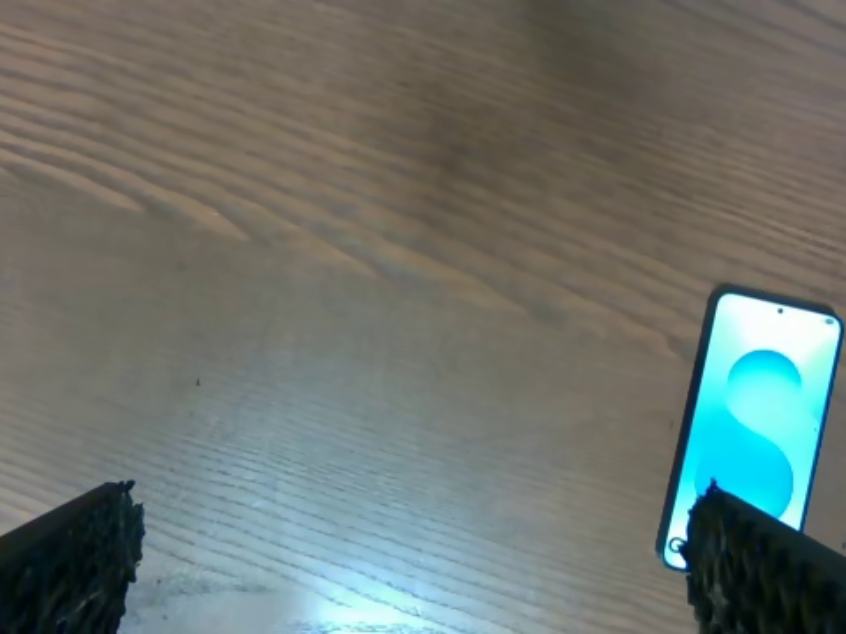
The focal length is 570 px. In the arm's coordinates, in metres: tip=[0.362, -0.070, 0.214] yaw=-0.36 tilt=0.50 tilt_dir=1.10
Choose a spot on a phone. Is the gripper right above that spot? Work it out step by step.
Phone: pixel (758, 432)
Spot straight below the gripper: (391, 396)
Offset right in the image ≈ 0.203 m
Offset up in the image ≈ -0.017 m
Image right, in the arm's axes = (cos(yaw), sin(yaw)) = (cos(-0.36), sin(-0.36)) = (0.936, -0.352)
Image up, in the arm's axes = (-sin(yaw), cos(yaw)) = (0.352, 0.936)
Move = offset right · image right + offset up · image up = 0.203 · (0.936, -0.352) + (-0.017) · (0.352, 0.936) = (0.184, -0.087) m
Target = tip + move = (0.362, -0.070) + (0.184, -0.087) = (0.546, -0.157) m
Distance to move = √(0.184² + (-0.087)²) = 0.204 m
Lined up (within 0.02 m)? 0.204 ≥ 0.02, so no
